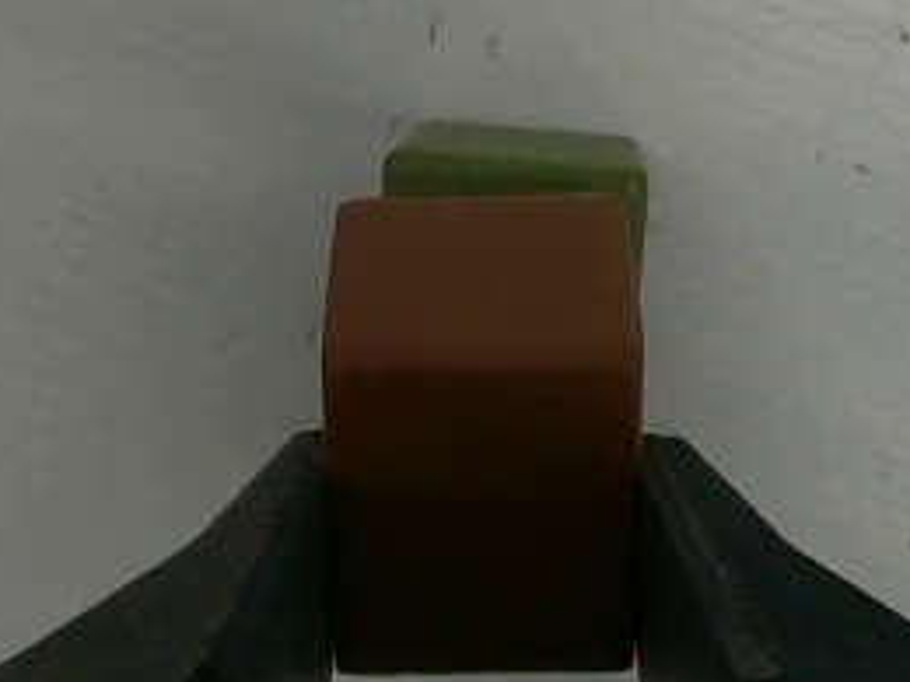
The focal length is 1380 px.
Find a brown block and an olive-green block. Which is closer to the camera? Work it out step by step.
Brown block: at (484, 320), depth: about 12.7 cm
Olive-green block: at (446, 159), depth: about 15.4 cm
Comparison: 12.7 < 15.4
Answer: brown block
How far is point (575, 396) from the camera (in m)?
0.125
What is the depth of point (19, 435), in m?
0.195
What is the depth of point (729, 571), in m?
0.102
